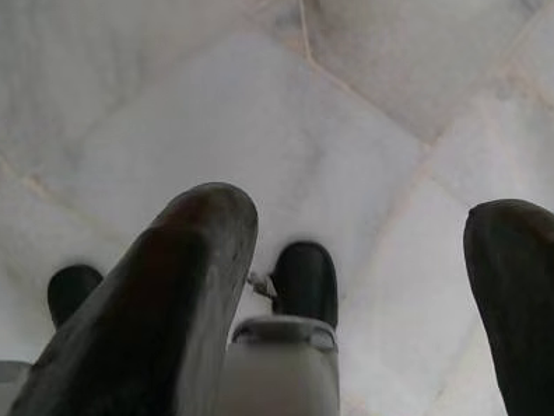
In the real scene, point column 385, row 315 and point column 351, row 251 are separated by 0.08 meters, point to point.
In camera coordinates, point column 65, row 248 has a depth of 0.67 meters.
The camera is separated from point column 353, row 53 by 0.64 meters.
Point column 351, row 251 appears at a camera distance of 0.65 meters.
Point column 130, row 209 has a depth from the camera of 0.66 meters.
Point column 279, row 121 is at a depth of 0.65 meters.
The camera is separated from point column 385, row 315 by 0.65 meters.
